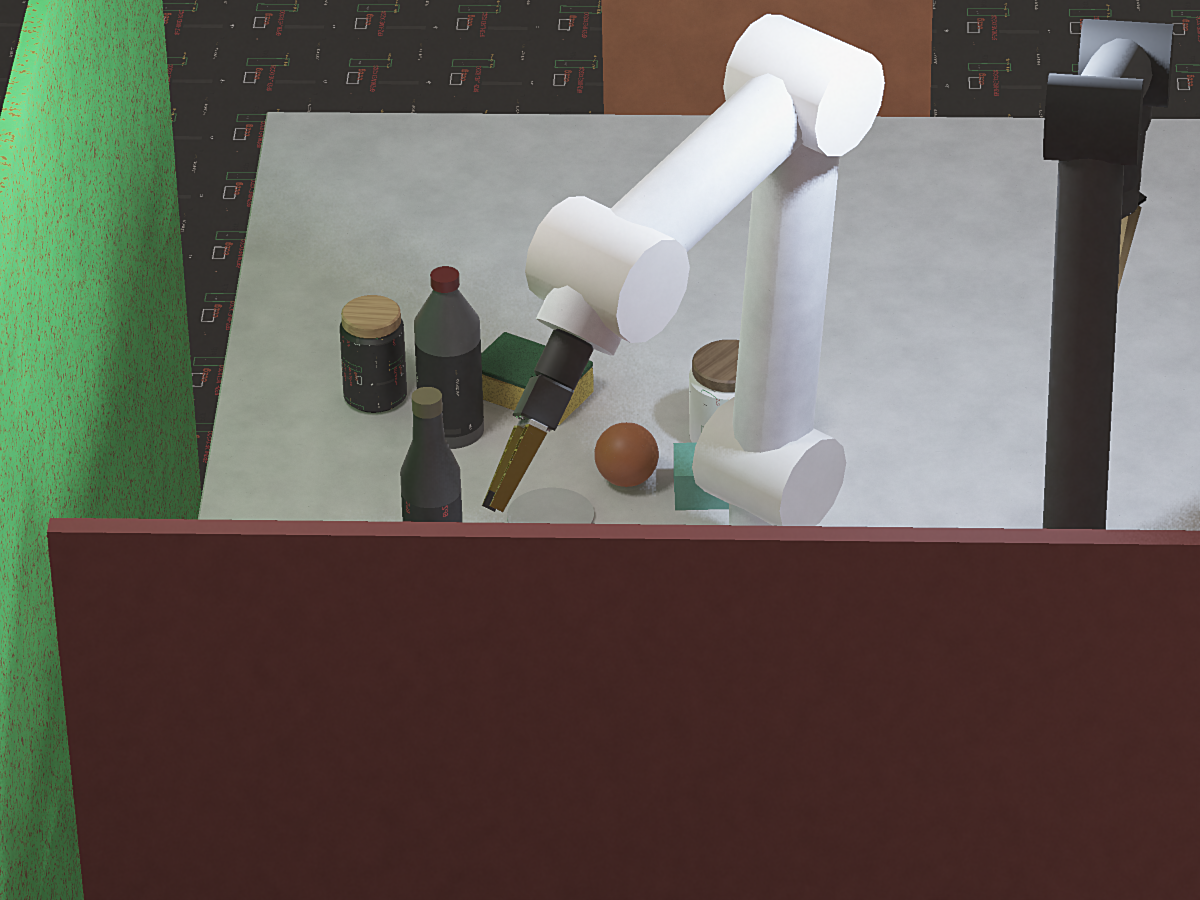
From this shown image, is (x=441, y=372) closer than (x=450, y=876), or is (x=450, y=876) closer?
(x=450, y=876)

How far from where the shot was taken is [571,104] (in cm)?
784.1

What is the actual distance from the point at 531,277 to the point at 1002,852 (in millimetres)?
716

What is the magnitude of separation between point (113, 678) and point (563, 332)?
1.951 feet

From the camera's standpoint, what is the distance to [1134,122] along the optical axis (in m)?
4.737

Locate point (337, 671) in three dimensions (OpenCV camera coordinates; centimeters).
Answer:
(-22.6, 19.0, 458.8)

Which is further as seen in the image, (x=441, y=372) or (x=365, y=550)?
(x=441, y=372)

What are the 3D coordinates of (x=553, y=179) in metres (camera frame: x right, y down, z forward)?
(-0.052, -0.303, 5.976)

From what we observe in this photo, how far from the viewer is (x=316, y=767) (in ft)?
15.265

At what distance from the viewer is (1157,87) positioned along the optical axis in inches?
194.41

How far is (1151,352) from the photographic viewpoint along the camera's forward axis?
568.7cm

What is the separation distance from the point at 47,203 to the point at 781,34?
735 millimetres

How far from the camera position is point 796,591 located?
14.811 ft

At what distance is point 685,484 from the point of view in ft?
17.913

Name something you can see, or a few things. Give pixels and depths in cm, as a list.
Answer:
- bottle [451,357]: 550.2 cm
- jar [373,354]: 557.4 cm

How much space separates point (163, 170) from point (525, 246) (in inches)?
18.21

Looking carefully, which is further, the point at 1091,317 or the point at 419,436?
the point at 419,436

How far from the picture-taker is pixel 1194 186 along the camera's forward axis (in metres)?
5.940
